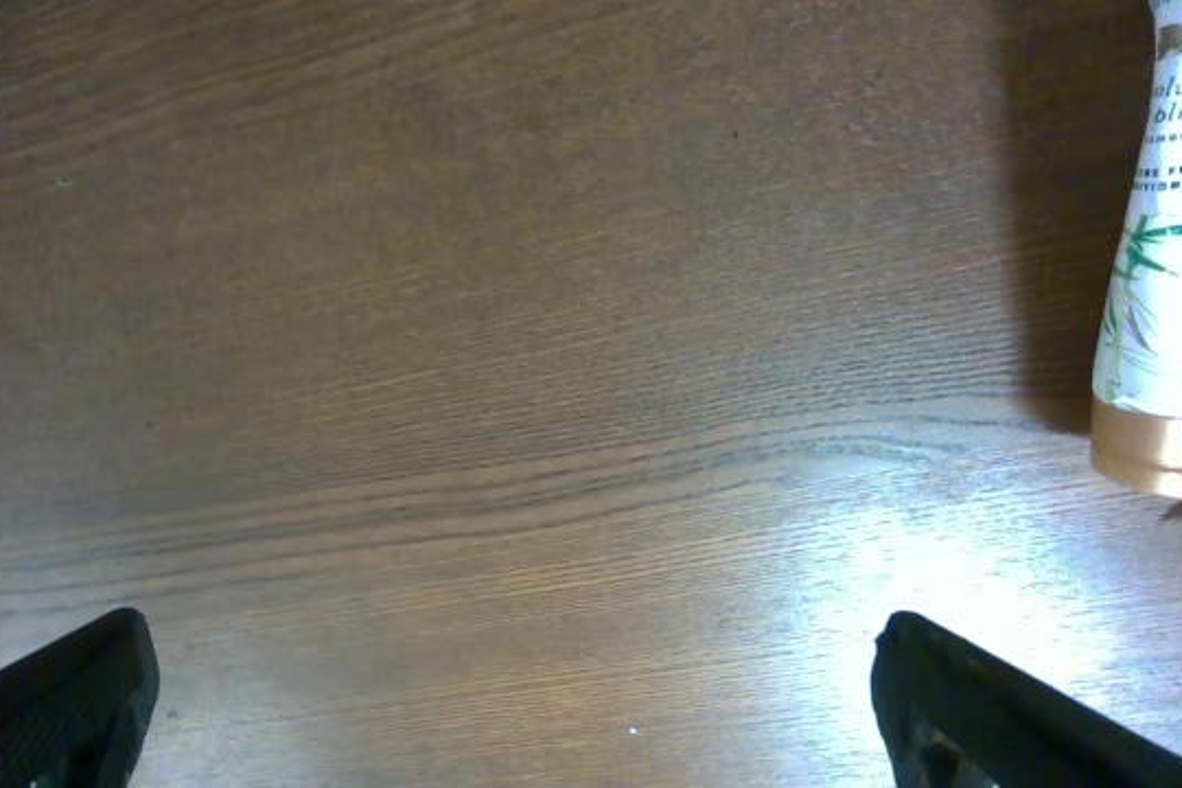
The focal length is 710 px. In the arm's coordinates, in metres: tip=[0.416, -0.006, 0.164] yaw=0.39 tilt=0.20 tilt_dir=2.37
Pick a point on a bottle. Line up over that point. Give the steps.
Bottle: pixel (1154, 335)
Going straight down, the gripper lands at: (543, 375)
Error right in the picture ≈ 0.173 m
Error up in the picture ≈ 0.024 m
Picture right, in the arm's axes = (cos(yaw), sin(yaw)) = (cos(0.39), sin(0.39)) = (0.925, 0.380)
Picture up, in the arm's axes = (-sin(yaw), cos(yaw)) = (-0.380, 0.925)
Move = error right · picture right + error up · picture up = 0.173 · (0.925, 0.380) + 0.024 · (-0.380, 0.925) = (0.151, 0.088) m
Target = tip + move = (0.416, -0.006) + (0.151, 0.088) = (0.567, 0.082) m
Distance to move = √(0.151² + 0.088²) = 0.175 m
Lined up to begin with (within 0.02 m)? 0.175 ≥ 0.02, so no
